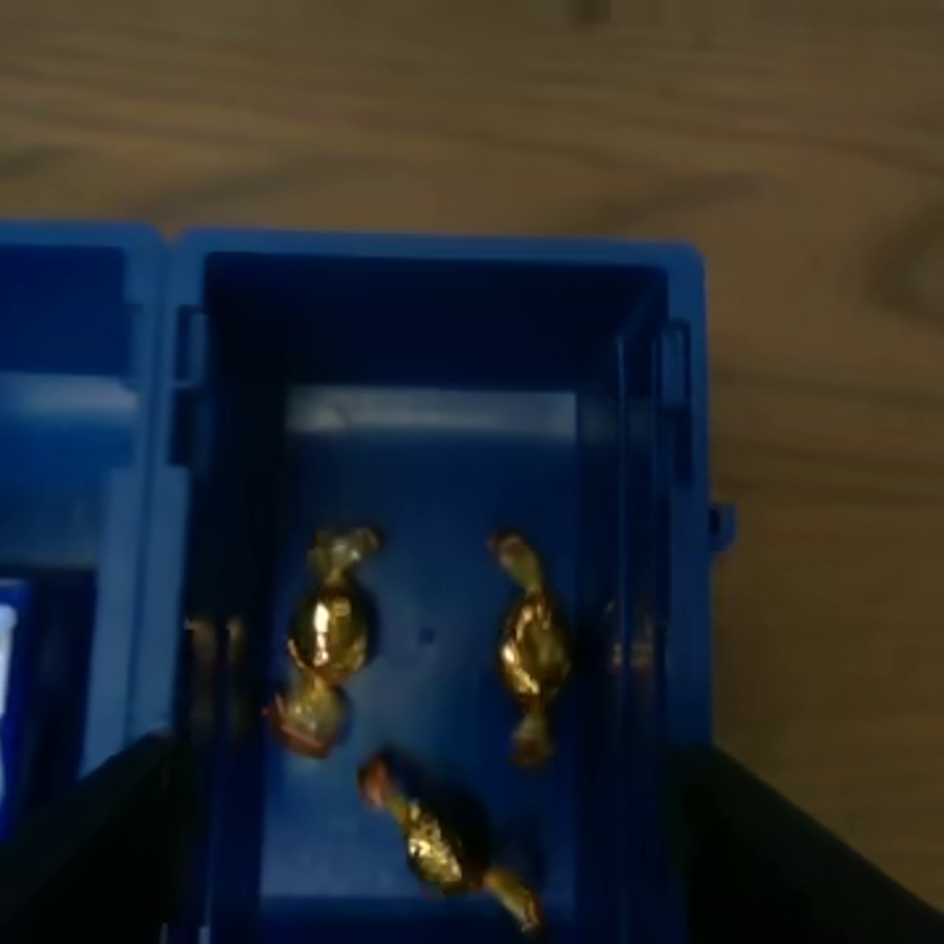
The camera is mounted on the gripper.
From the fingertips, the distance to the gold-wrapped candy seen at (x=454, y=869) comes to 12.2 cm.
Depth-wise, along the approach, the gold candy seen at (x=536, y=638) lies in front of the fingers by 9.3 cm.
Relative to the gripper, the gold candy seen at (x=536, y=638) is on the right.
